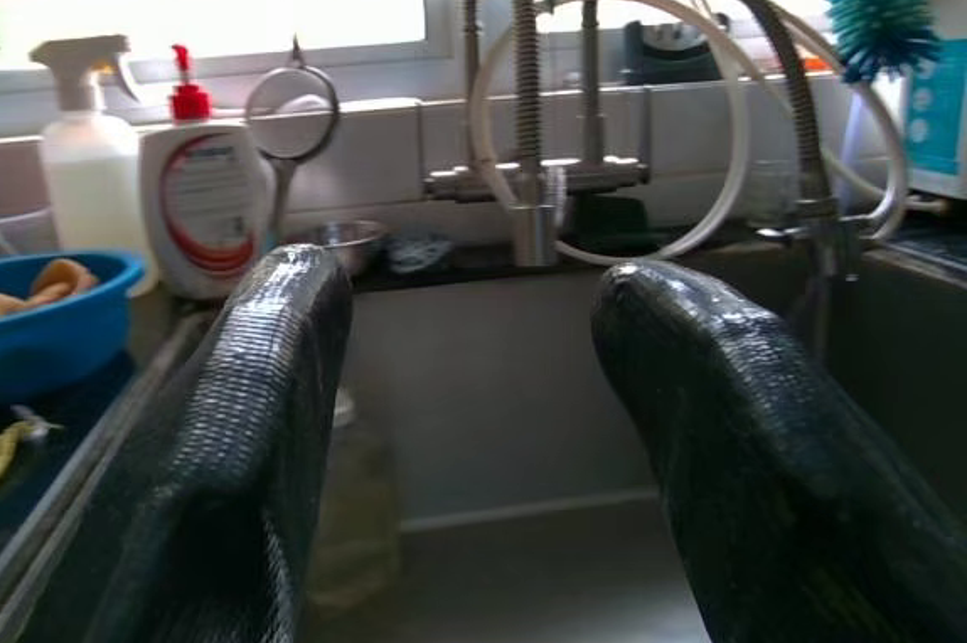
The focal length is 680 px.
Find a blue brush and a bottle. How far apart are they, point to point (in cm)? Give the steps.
Blue brush: pixel (883, 21), depth ≈ 43.5 cm
Bottle: pixel (204, 177), depth ≈ 50.4 cm
Gap across the image ≈ 47.4 cm
Depth gap = 50.4 - 43.5 = 6.9 cm
Distance = √(gap across the image² + depth gap²) = √(47.4² + 6.9²) = 47.9 cm
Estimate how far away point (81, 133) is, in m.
0.509
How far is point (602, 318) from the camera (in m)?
0.105
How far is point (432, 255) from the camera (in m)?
0.541
